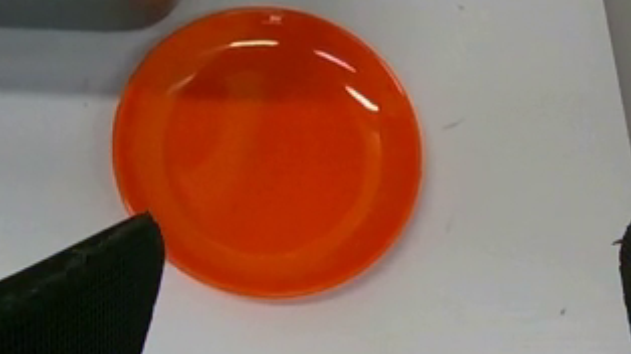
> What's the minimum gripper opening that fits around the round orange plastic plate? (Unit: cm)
Roughly 15.3 cm
